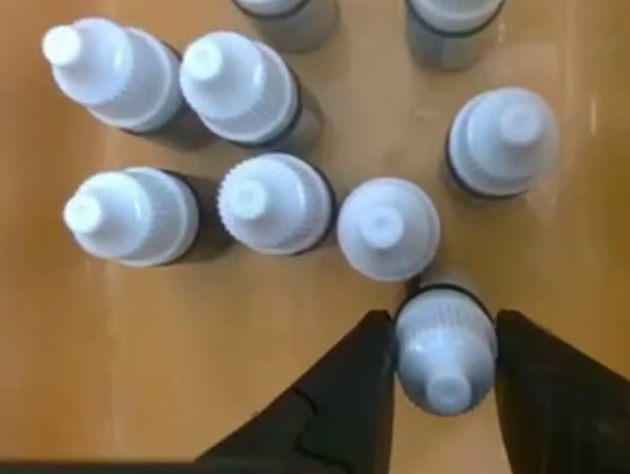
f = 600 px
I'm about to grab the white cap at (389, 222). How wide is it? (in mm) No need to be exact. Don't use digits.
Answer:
Sixteen millimetres
